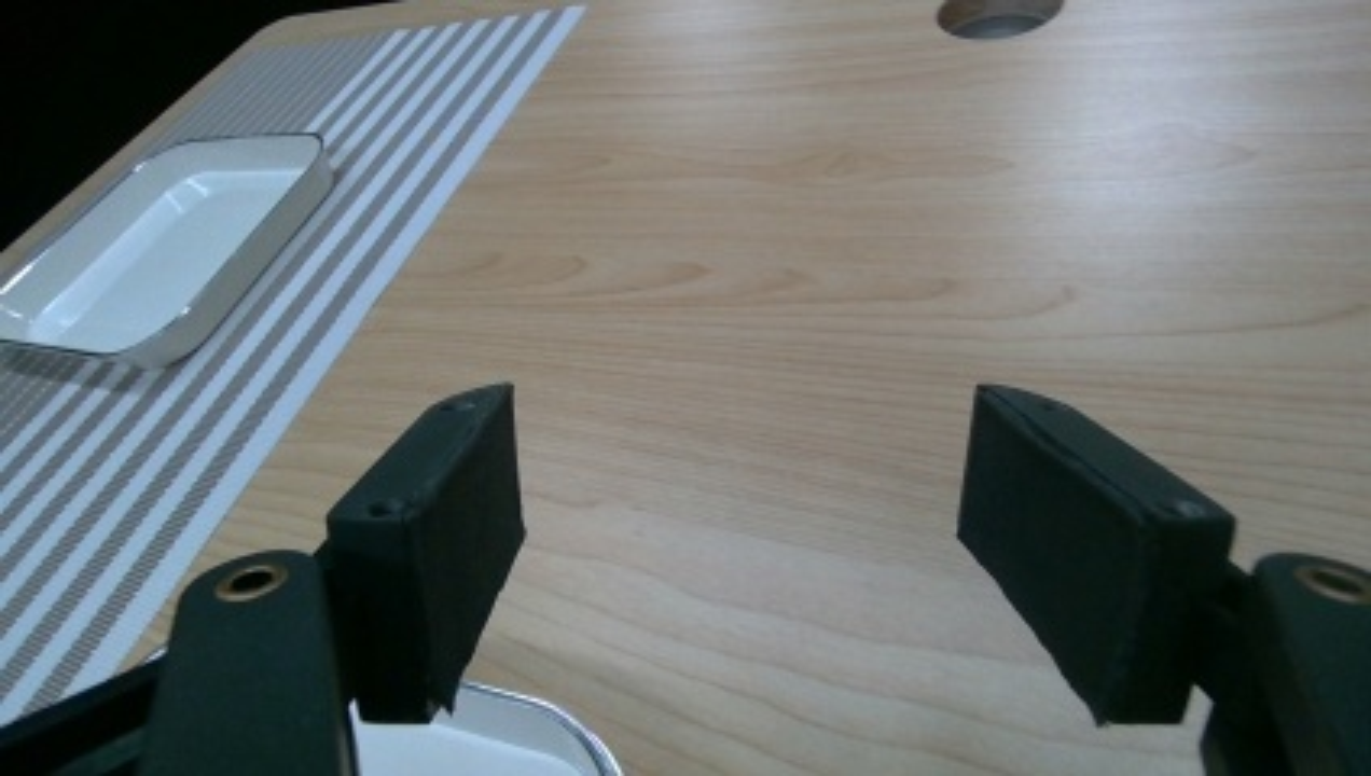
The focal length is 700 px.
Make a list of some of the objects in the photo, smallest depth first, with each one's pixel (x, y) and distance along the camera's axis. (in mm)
- striped placemat: [114, 476]; 280 mm
- white enamel tray: [172, 247]; 384 mm

